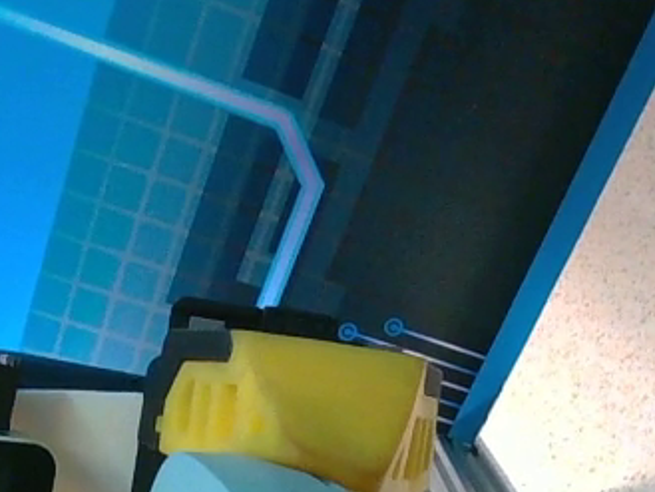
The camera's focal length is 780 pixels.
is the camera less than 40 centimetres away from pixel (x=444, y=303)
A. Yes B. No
B. No
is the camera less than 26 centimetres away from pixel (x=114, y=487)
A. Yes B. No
A. Yes
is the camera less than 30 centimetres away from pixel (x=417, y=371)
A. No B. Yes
B. Yes
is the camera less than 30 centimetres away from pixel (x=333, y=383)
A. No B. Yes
B. Yes
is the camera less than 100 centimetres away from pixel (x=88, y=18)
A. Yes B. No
A. Yes
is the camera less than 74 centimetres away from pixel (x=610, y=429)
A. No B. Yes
B. Yes
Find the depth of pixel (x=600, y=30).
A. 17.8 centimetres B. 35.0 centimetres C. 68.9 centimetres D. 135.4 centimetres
C. 68.9 centimetres
